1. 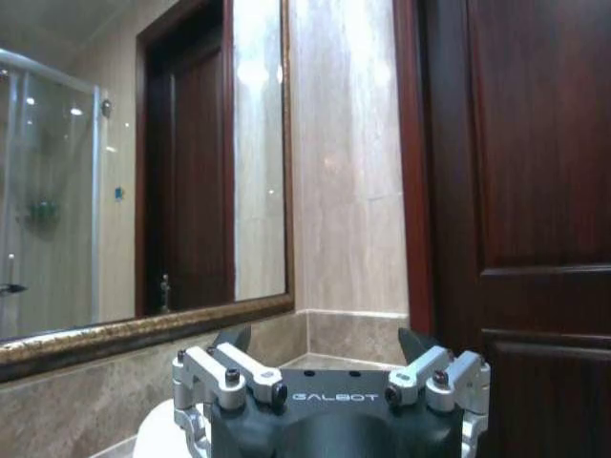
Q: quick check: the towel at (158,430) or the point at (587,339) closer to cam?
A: the towel at (158,430)
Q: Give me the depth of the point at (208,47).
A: approx. 1720 millimeters
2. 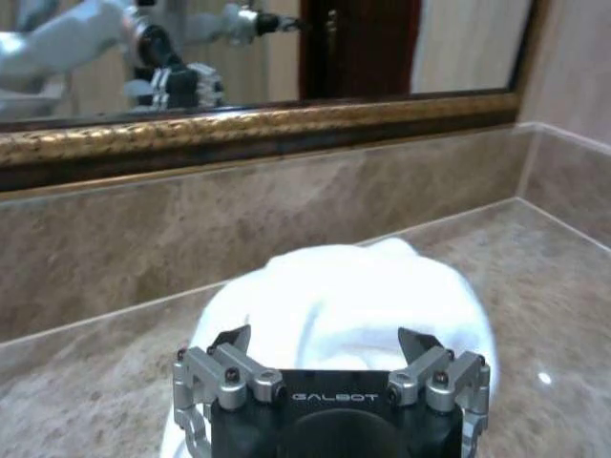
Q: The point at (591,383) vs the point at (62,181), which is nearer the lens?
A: the point at (62,181)
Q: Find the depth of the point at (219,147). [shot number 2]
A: approx. 356 millimeters
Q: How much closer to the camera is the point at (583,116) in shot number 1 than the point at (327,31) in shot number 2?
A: 557 millimeters
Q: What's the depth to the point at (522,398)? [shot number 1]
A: approx. 916 millimeters
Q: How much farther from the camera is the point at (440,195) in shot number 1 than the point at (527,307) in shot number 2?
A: 610 millimeters
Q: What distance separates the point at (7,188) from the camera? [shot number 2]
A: approx. 291 millimeters
